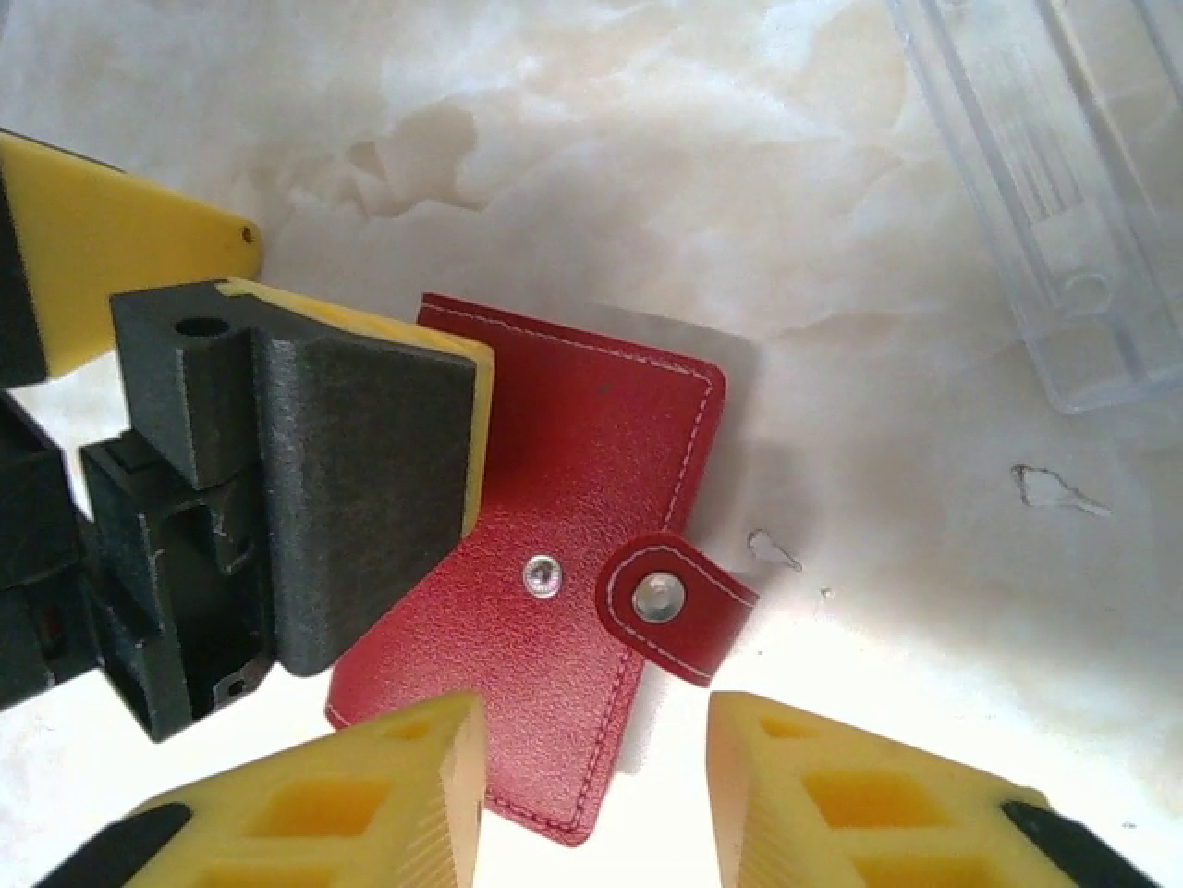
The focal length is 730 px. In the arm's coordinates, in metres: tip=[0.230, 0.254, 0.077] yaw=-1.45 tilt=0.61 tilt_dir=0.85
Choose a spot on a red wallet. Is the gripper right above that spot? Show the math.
Red wallet: pixel (577, 583)
Spot straight below the gripper: (692, 646)
Gap right in the image ≈ -0.028 m
Gap up in the image ≈ 0.007 m
Image right, in the arm's axes = (cos(yaw), sin(yaw)) = (cos(-1.45), sin(-1.45)) = (0.121, -0.993)
Image up, in the arm's axes = (-sin(yaw), cos(yaw)) = (0.993, 0.121)
Move = gap right × image right + gap up × image up = -0.028 × (0.121, -0.993) + 0.007 × (0.993, 0.121) = (0.004, 0.029) m
New position = tip + move = (0.230, 0.254) + (0.004, 0.029) = (0.234, 0.283) m
Distance to move = √(0.004² + 0.029²) = 0.029 m
Lined up (within 0.02 m)? 0.029 ≥ 0.02, so no
